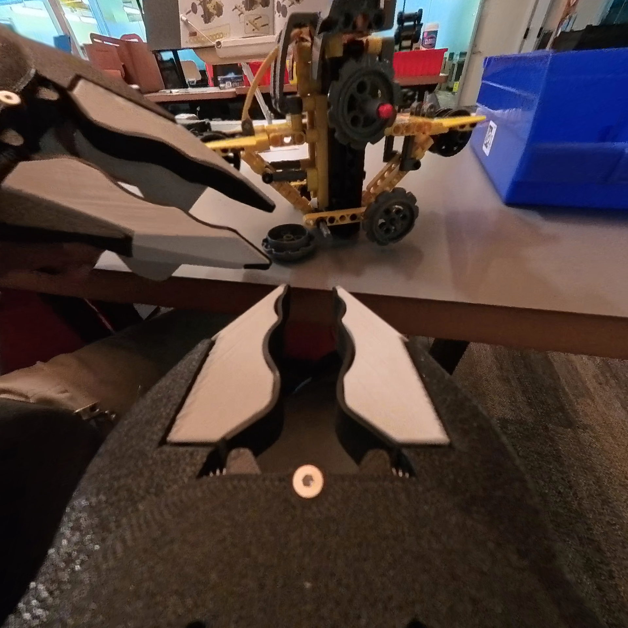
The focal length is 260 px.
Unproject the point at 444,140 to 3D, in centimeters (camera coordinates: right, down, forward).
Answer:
(10.1, -13.4, 20.3)

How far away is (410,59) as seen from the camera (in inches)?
54.71

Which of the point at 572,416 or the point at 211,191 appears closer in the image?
the point at 211,191

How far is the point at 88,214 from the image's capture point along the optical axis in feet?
0.335

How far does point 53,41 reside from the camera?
3.948 metres

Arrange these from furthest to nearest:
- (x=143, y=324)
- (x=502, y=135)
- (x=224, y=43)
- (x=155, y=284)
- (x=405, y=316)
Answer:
(x=224, y=43) > (x=143, y=324) > (x=502, y=135) > (x=155, y=284) > (x=405, y=316)

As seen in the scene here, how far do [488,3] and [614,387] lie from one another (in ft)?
22.547

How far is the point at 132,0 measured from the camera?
4.214 meters

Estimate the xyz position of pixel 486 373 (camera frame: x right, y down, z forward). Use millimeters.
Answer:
(629, 218, 962)

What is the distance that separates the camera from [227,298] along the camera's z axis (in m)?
0.186

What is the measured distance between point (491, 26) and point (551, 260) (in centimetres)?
724.7

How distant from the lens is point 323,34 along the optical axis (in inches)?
4.74

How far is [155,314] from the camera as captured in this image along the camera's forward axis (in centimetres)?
111.9

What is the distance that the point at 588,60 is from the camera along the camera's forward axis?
13.37 inches

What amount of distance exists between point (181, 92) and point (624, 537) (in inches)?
108.61

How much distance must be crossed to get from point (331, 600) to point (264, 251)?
0.606ft

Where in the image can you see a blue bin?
(550, 136)

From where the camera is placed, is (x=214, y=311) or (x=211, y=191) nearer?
(x=214, y=311)
